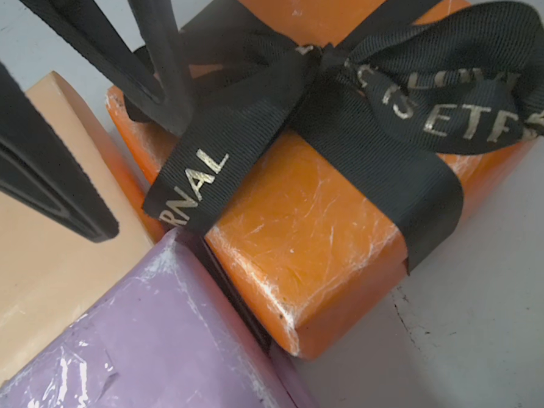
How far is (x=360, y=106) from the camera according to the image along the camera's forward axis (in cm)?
17.1

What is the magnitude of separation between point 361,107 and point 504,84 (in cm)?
4.6

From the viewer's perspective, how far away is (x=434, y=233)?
0.570 ft

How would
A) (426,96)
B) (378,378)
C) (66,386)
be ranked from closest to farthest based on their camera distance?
1. (66,386)
2. (426,96)
3. (378,378)

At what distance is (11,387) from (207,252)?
0.296 feet

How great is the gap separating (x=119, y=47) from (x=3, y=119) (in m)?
0.066

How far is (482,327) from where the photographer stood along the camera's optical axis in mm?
212

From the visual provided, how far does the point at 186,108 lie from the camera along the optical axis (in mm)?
148

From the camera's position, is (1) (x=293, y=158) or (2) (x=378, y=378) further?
(2) (x=378, y=378)

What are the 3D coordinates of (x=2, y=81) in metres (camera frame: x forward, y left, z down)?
(0.083, 0.060, -0.026)

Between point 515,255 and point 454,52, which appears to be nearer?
point 454,52

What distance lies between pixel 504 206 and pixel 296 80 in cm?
13.8

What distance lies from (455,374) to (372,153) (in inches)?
4.30

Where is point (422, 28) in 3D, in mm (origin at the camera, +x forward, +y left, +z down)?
(159, -52, -58)

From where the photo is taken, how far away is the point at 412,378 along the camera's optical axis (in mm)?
205

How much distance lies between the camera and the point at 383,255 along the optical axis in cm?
15.6

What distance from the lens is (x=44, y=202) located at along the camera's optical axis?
104 mm

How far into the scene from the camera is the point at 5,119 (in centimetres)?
8.5

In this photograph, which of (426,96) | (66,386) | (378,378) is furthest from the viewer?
(378,378)

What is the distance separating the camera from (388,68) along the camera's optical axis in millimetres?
165

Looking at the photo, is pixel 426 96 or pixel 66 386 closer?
pixel 66 386

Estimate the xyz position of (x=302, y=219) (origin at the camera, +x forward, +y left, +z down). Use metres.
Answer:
(0.158, -0.010, 0.006)
